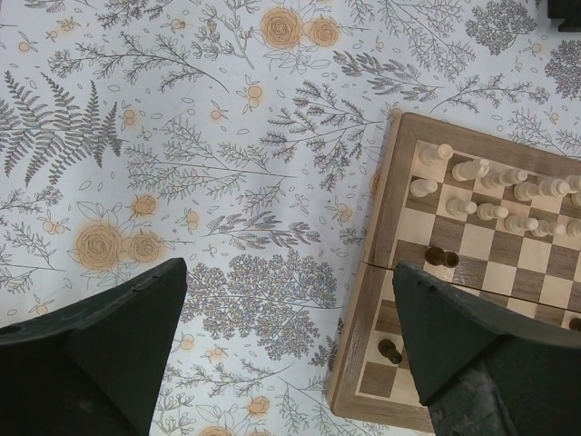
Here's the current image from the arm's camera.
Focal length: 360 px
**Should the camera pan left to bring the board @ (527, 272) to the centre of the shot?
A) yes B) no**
B

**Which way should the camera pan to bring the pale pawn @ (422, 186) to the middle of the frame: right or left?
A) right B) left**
A

